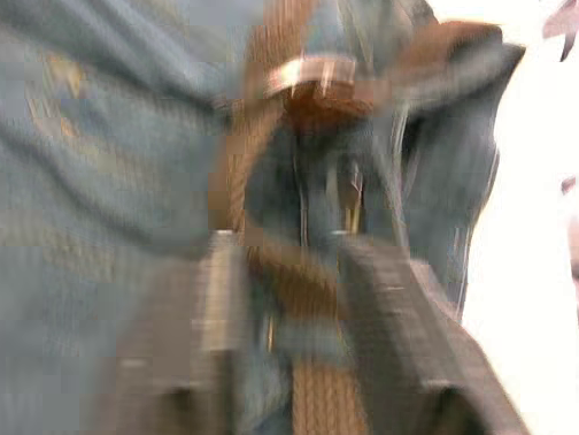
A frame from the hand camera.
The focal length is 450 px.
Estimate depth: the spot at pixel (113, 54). About 19.9 cm from the camera.
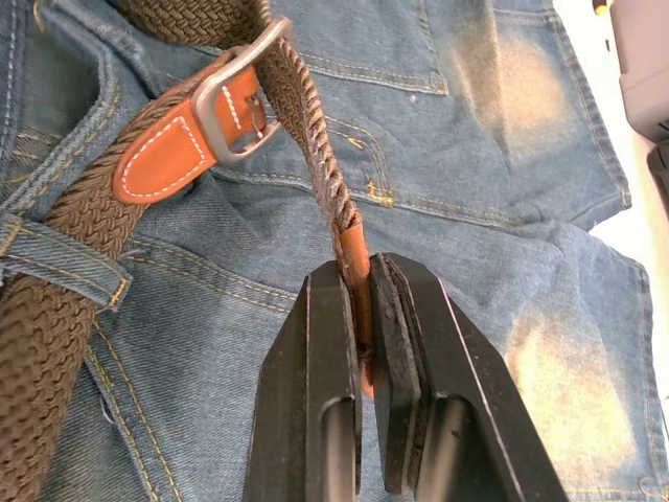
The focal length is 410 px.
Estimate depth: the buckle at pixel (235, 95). About 13.3 cm from the camera.
